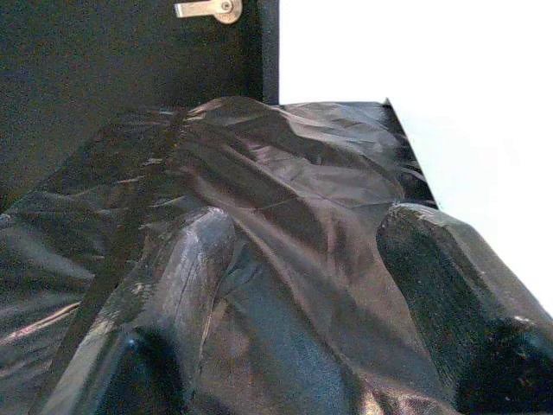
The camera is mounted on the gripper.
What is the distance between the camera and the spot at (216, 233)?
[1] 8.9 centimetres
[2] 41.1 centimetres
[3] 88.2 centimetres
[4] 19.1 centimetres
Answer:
[1] 8.9 centimetres
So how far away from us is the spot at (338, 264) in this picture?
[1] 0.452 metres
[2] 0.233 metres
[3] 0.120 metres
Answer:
[2] 0.233 metres
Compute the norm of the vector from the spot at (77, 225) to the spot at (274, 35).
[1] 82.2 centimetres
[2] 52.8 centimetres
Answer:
[2] 52.8 centimetres
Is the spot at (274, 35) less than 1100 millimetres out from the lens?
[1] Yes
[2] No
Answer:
[1] Yes
